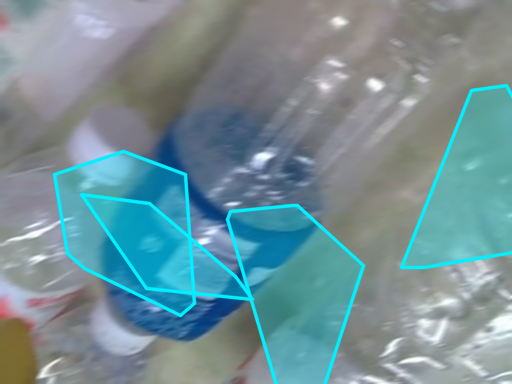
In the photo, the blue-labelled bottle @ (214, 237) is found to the left of the gripper.
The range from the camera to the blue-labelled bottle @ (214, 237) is 173 mm.
